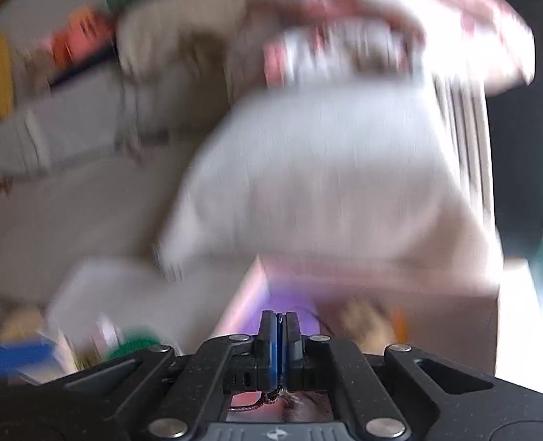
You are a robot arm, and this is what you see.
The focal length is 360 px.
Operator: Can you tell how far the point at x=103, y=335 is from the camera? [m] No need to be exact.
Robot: The camera is separated from the point at x=103, y=335 by 0.33 m.
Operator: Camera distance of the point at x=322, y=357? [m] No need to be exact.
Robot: From where the picture was taken, the point at x=322, y=357 is about 0.09 m away.
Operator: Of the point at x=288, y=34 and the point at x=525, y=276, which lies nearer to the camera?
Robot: Of the point at x=525, y=276 and the point at x=288, y=34, the one nearer the lens is the point at x=525, y=276.
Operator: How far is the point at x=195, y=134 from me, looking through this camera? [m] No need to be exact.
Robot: The point at x=195, y=134 has a depth from the camera of 0.96 m.
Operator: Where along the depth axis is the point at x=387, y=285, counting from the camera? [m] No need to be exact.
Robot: In this image, the depth of the point at x=387, y=285 is roughly 0.26 m.
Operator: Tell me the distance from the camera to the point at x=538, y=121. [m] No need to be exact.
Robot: From the lens, the point at x=538, y=121 is about 0.72 m away.
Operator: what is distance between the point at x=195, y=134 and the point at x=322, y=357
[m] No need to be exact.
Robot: The point at x=322, y=357 lies at a distance from the point at x=195, y=134 of about 0.93 m.
